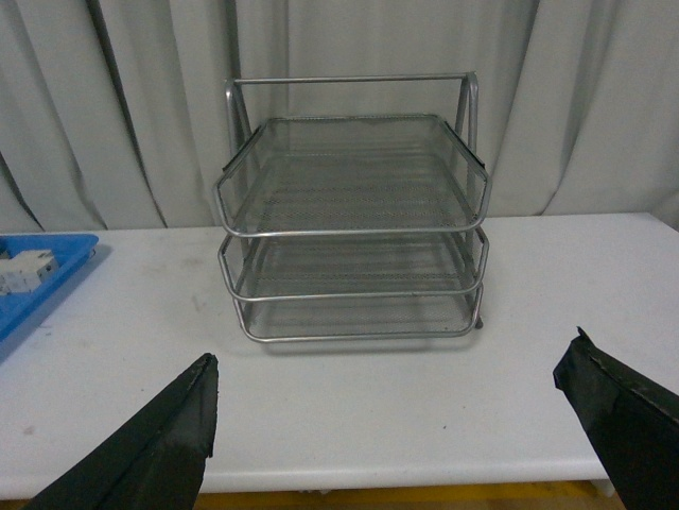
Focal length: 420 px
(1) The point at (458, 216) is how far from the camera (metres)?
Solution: About 0.458 metres from the camera.
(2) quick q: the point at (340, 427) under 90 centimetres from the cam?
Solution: Yes.
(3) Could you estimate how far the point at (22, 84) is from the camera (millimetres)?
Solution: 610 millimetres, roughly.
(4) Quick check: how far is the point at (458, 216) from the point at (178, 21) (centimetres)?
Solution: Straight line: 44.5 centimetres.
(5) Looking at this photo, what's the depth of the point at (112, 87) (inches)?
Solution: Maybe 24.5 inches.
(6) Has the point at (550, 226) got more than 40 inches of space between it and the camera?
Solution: No.
